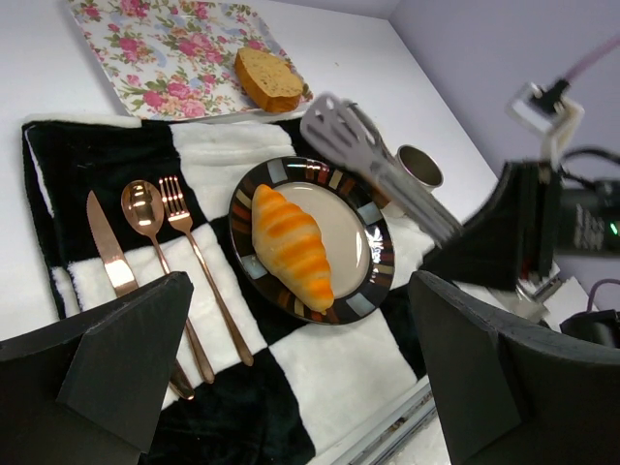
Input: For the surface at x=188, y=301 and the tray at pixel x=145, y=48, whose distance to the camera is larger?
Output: The tray at pixel x=145, y=48.
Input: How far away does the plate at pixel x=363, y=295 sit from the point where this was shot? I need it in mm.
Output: Roughly 453 mm.
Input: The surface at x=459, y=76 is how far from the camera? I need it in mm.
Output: Roughly 830 mm.
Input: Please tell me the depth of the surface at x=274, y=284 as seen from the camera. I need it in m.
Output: Roughly 0.405 m.
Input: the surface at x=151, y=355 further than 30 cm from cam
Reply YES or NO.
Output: NO.
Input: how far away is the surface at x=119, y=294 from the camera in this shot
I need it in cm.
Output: Roughly 33.3 cm.
